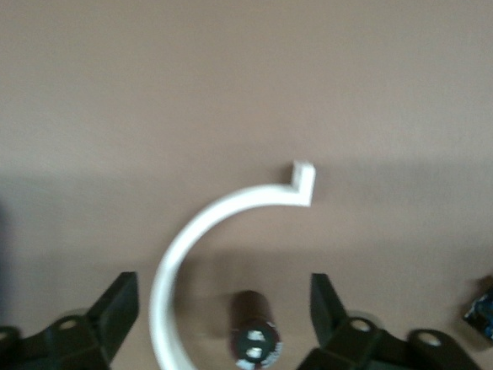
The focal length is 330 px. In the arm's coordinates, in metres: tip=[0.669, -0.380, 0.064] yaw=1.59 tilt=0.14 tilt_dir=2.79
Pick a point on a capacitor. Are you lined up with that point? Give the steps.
Capacitor: pixel (254, 340)
Going straight down, the gripper lands at: (225, 264)
Offset right in the picture ≈ 0.015 m
Offset up in the picture ≈ -0.029 m
Picture right, in the arm's axes = (cos(yaw), sin(yaw)) = (cos(1.59), sin(1.59)) = (-0.019, 1.000)
Picture up, in the arm's axes = (-sin(yaw), cos(yaw)) = (-1.000, -0.019)
Move = offset right × picture right + offset up × picture up = 0.015 × (-0.019, 1.000) + (-0.029) × (-1.000, -0.019) = (0.029, 0.016) m
New position = tip + move = (0.669, -0.380) + (0.029, 0.016) = (0.698, -0.364) m
Distance to move = √(0.029² + 0.016²) = 0.033 m
Lined up (within 0.02 m)? 0.033 ≥ 0.02, so no
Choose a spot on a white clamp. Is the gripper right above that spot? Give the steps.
White clamp: pixel (217, 219)
Going straight down, the gripper lands at: (225, 264)
Offset right in the picture ≈ -0.004 m
Offset up in the picture ≈ 0.033 m
Picture right, in the arm's axes = (cos(yaw), sin(yaw)) = (cos(1.59), sin(1.59)) = (-0.019, 1.000)
Picture up, in the arm's axes = (-sin(yaw), cos(yaw)) = (-1.000, -0.019)
Move = offset right × picture right + offset up × picture up = -0.004 × (-0.019, 1.000) + 0.033 × (-1.000, -0.019) = (-0.033, -0.005) m
New position = tip + move = (0.669, -0.380) + (-0.033, -0.005) = (0.636, -0.385) m
Distance to move = √((-0.033)² + (-0.005)²) = 0.033 m
Lined up (within 0.02 m)? 0.033 ≥ 0.02, so no
